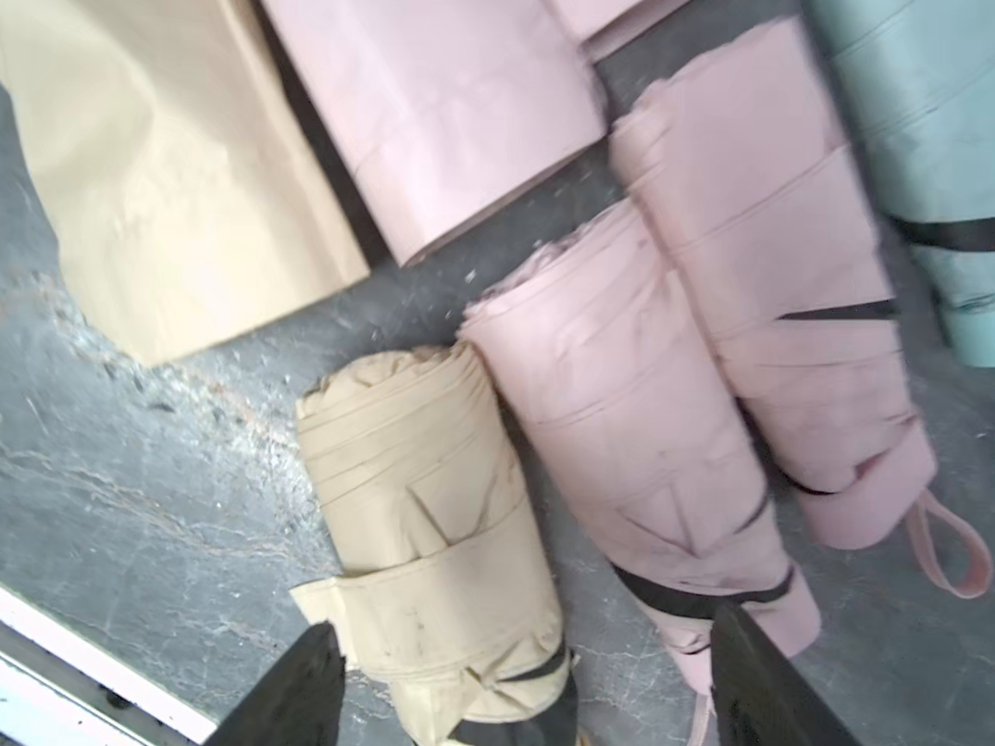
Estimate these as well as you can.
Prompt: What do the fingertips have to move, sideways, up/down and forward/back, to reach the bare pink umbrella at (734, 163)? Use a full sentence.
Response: The fingertips will meet the bare pink umbrella at (734, 163) after a gripper-frame move of 5.9 centimeters to the right, 7.1 centimeters up and 9.3 centimeters forward.

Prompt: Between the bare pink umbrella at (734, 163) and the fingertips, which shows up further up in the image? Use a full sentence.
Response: The bare pink umbrella at (734, 163) is further up in the image.

